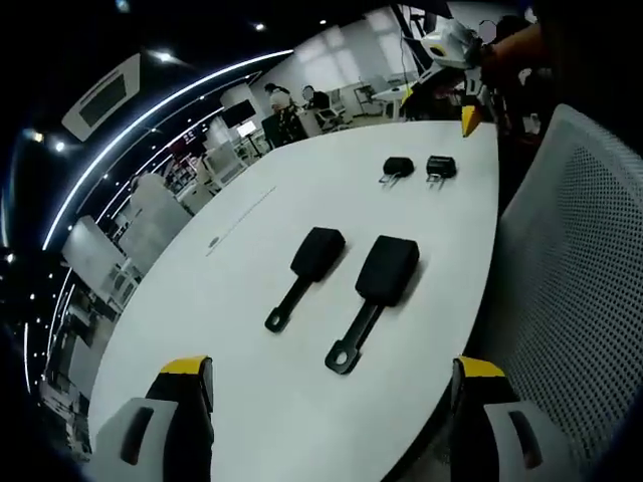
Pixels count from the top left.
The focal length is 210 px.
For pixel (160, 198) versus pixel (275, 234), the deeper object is pixel (160, 198).
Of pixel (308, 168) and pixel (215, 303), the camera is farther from pixel (308, 168).
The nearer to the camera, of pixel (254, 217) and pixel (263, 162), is pixel (254, 217).
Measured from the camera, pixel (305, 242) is 11.9 in away.
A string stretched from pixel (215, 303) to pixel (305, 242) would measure 8.5 in.
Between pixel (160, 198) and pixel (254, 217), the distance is 40.7 in.
